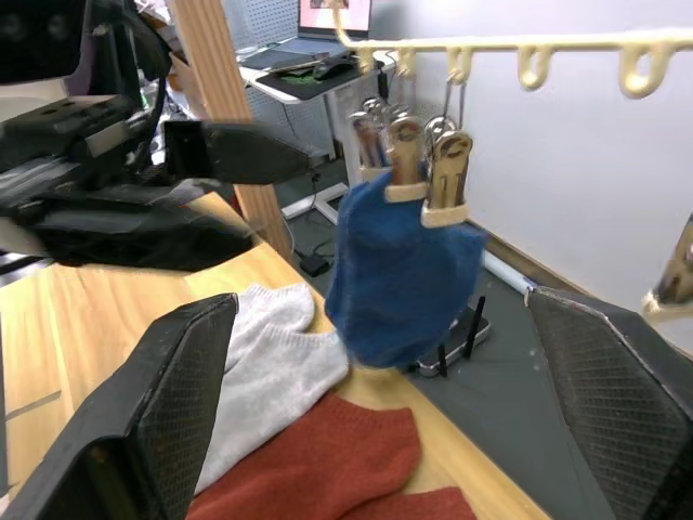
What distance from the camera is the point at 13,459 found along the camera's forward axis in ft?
1.095

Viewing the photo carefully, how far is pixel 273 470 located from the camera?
30.2cm

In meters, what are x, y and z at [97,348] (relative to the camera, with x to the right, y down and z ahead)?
(-0.255, 0.094, 0.428)

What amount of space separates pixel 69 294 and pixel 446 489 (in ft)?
1.511

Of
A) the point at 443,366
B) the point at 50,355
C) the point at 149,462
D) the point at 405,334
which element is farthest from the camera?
the point at 443,366

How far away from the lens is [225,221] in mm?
134

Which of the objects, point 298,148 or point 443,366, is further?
point 443,366

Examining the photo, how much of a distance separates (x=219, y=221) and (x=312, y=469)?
0.772 ft

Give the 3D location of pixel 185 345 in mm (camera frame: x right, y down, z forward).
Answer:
(-29, 16, 74)

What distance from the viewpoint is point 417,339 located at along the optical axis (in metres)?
0.315

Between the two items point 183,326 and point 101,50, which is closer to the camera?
point 183,326

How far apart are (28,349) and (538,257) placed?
1185 mm

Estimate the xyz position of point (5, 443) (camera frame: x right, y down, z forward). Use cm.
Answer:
(-29.1, 15.9, 35.5)

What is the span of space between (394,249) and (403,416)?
0.139 metres

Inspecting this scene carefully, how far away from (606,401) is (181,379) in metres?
0.075

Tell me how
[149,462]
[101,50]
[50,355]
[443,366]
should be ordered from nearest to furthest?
[149,462] → [101,50] → [50,355] → [443,366]

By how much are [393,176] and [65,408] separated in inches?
14.46

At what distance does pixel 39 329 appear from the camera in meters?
0.455

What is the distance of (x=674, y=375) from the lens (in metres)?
0.064

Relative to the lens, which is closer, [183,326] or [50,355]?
[183,326]

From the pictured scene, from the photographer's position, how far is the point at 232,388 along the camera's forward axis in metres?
0.354

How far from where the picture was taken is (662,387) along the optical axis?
0.062 m

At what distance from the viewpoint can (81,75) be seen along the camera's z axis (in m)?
0.161
